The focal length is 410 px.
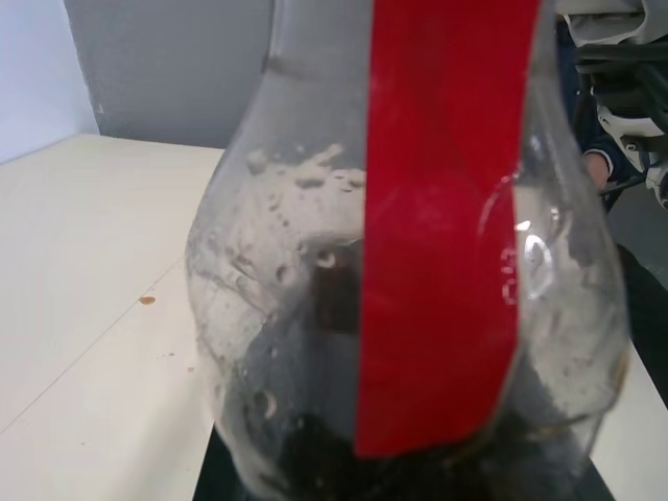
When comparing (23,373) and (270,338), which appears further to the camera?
(23,373)

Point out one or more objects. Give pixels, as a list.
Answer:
- red strip label [445,220]

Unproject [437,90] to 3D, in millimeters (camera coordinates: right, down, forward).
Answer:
(30, -47, 119)

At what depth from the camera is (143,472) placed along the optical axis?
0.24 m

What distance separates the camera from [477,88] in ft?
0.40

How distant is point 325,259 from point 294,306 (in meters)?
0.02

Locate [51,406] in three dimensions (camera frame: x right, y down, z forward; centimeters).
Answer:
(-19.2, 10.5, 27.9)

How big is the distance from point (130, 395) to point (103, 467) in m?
0.05

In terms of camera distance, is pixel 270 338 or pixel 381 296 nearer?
pixel 381 296

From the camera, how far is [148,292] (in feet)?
1.26

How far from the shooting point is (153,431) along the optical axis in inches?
10.43

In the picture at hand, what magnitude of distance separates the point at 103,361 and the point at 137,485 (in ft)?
0.37

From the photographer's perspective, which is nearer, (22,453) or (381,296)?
(381,296)

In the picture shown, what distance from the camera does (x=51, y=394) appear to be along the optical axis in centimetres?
28.8

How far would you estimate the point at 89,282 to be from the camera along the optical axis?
0.40 metres

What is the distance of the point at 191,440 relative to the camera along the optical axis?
26.0cm

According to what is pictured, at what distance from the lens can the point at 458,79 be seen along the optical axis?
0.12 meters
